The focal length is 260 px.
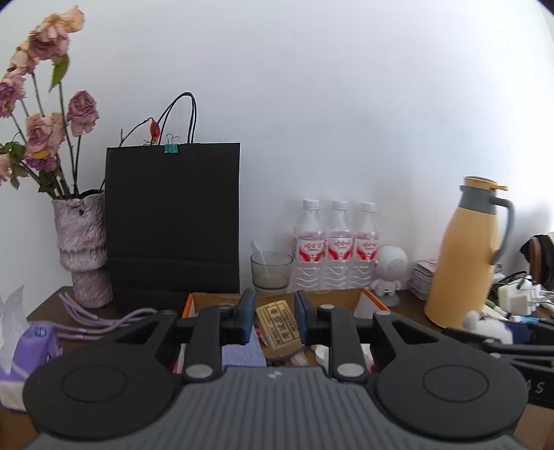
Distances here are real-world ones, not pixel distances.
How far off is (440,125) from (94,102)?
2.499 feet

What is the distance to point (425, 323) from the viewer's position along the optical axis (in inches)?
18.28

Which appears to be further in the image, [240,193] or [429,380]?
[240,193]

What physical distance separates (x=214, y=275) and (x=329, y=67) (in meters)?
0.49

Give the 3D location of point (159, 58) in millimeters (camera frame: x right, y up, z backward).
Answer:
(-255, 380, -429)

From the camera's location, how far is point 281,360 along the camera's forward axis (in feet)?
1.16

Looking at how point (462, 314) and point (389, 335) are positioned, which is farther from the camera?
point (462, 314)

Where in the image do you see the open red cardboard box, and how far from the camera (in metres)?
(376,302), 0.433 metres

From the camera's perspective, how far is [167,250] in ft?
1.40

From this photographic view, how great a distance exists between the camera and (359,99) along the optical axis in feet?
1.64

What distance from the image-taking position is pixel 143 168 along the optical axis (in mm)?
395

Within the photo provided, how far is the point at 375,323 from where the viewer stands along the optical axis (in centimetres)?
8.9

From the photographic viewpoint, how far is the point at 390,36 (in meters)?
0.46

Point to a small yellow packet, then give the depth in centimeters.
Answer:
(277, 327), 14.1 centimeters

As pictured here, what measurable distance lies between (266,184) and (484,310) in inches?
22.85

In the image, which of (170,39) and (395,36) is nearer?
(170,39)

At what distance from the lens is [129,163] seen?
38.9 cm

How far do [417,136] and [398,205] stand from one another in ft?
0.59

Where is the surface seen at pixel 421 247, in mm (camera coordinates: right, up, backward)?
(390, -42, -611)

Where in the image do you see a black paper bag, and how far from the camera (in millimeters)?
[173,222], 417 millimeters

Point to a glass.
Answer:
(272, 268)
